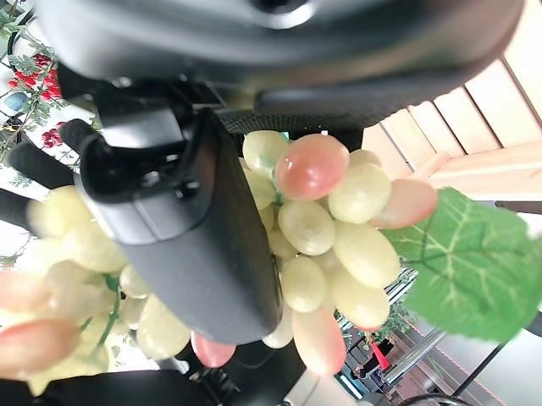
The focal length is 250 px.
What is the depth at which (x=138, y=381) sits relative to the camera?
0.116m

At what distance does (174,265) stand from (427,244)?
0.116m

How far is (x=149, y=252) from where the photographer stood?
6.1 cm

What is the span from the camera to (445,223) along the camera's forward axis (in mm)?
122

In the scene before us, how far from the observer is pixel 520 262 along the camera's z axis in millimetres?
113

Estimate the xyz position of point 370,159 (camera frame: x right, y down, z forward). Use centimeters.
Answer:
(4.3, -2.1, 10.9)

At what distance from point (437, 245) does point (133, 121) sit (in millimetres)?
134

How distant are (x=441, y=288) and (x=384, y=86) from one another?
11.5cm

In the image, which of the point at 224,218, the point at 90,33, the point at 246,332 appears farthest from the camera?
the point at 246,332

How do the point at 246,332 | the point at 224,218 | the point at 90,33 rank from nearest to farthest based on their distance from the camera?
the point at 90,33, the point at 224,218, the point at 246,332

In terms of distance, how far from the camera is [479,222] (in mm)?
121

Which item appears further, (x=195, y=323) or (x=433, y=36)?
(x=195, y=323)

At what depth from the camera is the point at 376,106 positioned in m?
0.061

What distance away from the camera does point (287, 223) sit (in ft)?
0.310

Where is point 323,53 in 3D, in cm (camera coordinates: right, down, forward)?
(0.9, -2.6, 4.2)

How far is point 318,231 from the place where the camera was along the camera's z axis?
93mm

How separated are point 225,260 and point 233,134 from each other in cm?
5.7

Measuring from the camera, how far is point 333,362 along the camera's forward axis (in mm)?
102

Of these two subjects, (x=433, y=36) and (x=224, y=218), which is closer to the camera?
(x=433, y=36)

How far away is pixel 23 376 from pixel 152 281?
0.312ft

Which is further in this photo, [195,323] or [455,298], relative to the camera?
[455,298]

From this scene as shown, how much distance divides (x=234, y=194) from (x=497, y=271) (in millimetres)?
128

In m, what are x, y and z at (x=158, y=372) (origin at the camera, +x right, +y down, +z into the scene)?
(-0.055, 0.082, 0.126)
